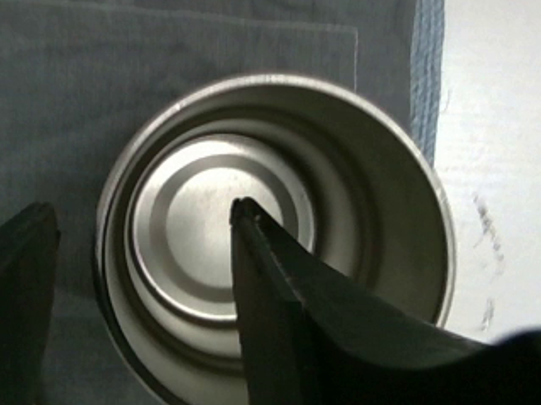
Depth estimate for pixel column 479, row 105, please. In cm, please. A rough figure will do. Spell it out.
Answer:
twenty-five centimetres
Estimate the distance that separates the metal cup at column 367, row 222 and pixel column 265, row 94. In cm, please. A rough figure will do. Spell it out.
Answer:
four centimetres
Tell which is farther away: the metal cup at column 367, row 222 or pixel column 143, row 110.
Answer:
pixel column 143, row 110
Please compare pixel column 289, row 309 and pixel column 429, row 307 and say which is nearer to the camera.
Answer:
pixel column 289, row 309
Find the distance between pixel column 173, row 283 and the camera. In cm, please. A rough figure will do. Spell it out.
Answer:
nineteen centimetres
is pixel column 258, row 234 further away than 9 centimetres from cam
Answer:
yes
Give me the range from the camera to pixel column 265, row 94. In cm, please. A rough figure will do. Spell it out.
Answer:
fifteen centimetres
